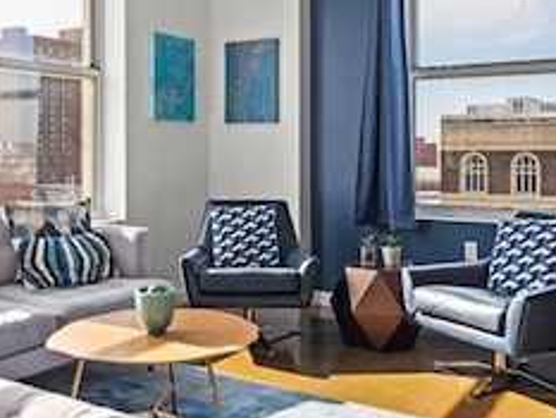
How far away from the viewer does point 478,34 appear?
182 inches

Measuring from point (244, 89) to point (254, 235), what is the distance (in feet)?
4.07

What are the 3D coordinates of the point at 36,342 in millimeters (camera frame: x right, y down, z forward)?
(-1013, 550, 3185)

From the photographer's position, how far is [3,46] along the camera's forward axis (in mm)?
4111

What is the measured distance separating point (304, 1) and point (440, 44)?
0.96m

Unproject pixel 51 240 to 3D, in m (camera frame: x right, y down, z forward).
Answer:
(-1.11, 0.14, 3.67)

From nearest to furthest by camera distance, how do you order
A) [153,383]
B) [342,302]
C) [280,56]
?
[153,383], [342,302], [280,56]

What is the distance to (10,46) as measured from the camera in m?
4.16

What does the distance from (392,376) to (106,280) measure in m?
1.49

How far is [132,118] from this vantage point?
4.78m

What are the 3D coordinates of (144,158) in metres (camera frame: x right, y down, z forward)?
(-0.88, -0.34, 4.89)

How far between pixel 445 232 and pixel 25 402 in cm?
328

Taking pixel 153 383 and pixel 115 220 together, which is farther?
pixel 115 220

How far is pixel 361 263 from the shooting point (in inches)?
185

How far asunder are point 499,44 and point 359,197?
4.22 feet

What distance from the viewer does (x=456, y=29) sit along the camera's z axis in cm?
470

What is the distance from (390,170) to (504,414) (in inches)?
74.6

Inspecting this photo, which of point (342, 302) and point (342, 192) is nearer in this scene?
point (342, 302)

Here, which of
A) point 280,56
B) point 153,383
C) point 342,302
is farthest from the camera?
point 280,56

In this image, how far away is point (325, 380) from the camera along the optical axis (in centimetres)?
363

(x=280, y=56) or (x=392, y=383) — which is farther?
(x=280, y=56)

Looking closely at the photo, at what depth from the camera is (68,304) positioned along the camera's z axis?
334cm

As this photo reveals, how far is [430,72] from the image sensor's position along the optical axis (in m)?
4.80
